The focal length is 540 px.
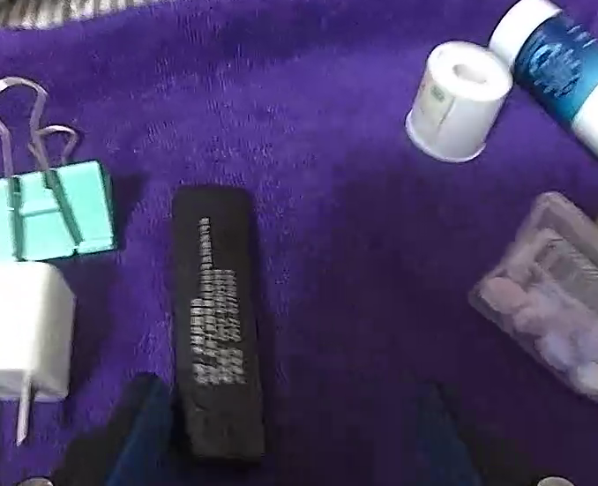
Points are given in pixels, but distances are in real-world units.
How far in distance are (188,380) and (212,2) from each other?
0.13m

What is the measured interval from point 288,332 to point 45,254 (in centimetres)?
7.5

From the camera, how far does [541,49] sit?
187mm

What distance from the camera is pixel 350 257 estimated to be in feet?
0.53

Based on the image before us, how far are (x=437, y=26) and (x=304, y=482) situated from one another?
17.8 centimetres

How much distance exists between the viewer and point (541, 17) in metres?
0.19

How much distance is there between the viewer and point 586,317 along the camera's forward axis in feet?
0.42

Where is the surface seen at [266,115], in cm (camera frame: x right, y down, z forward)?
(-1.1, -4.5, 18.8)

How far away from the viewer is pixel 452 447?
9.2 cm

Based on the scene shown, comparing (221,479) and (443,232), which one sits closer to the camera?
(221,479)

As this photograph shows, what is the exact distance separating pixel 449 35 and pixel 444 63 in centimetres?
5.0

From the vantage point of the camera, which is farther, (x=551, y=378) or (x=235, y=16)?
(x=235, y=16)

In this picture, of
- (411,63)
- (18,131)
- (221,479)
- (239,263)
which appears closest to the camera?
(221,479)

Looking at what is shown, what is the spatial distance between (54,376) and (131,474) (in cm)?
4.4

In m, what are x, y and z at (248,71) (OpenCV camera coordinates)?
(-0.019, -0.063, 0.193)

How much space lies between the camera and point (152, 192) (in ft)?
0.55

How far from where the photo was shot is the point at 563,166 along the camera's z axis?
0.622ft

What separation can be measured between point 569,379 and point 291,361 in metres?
0.08

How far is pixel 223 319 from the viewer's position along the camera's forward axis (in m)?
0.14

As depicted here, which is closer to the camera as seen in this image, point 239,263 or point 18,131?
point 239,263

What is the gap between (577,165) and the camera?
0.19 m

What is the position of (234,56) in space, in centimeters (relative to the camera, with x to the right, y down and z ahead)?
(-2.3, -6.8, 18.8)

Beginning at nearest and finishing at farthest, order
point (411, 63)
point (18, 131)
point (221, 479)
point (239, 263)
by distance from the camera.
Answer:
1. point (221, 479)
2. point (239, 263)
3. point (18, 131)
4. point (411, 63)
